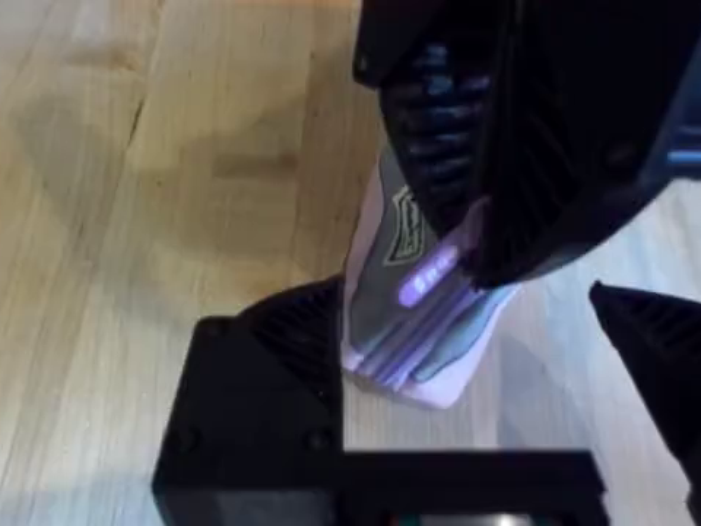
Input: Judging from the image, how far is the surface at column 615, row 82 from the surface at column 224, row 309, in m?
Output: 0.200 meters
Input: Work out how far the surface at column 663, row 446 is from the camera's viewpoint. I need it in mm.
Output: 263 millimeters
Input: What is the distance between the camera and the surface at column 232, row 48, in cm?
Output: 32.7 centimeters
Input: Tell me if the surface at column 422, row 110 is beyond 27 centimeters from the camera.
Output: no
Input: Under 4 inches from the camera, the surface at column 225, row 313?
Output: no
